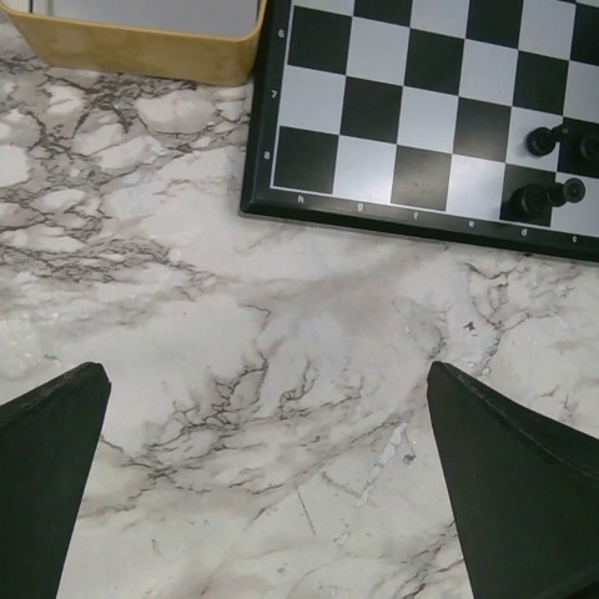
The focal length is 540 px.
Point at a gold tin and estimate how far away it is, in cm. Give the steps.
Position in the image: (134, 51)
Edges: (28, 43), (257, 43)
Size in the image = 257 - 28 = 229 px
Actual size: about 10.9 cm
Distance from the camera = focal length * actual size / size in the image = 540 * 10.9 / 229 = 25.7 cm
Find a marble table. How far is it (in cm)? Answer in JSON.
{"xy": [8, 250], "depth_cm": 27.5}
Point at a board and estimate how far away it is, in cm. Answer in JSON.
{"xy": [496, 125], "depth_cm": 29.5}
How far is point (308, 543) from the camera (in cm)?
30.3
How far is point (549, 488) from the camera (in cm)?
8.1
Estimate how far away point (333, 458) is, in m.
0.304
